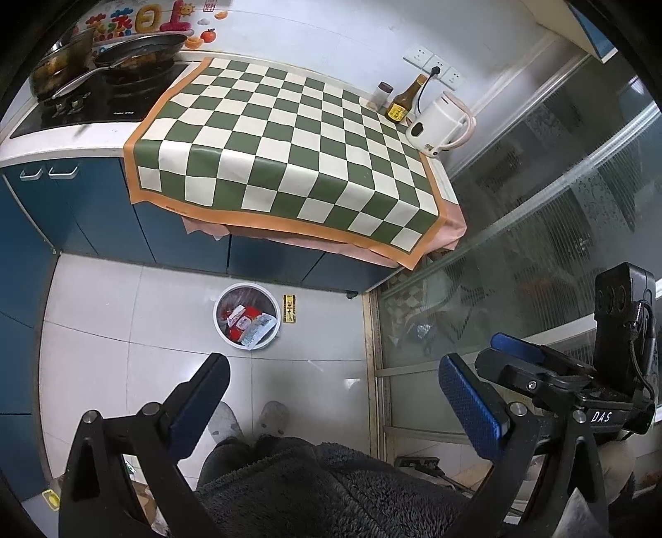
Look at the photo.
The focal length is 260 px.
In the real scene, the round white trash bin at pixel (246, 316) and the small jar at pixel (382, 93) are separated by 100.2 centimetres, point to point.
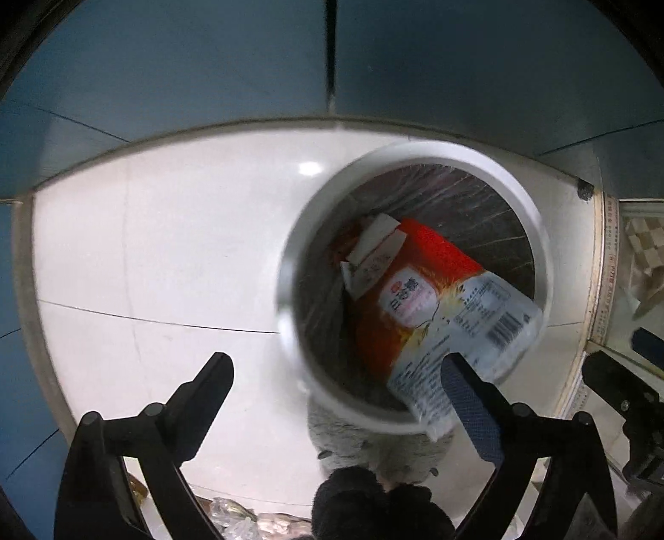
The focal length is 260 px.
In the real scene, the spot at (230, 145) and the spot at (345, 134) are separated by 14.0 centimetres, point to point.
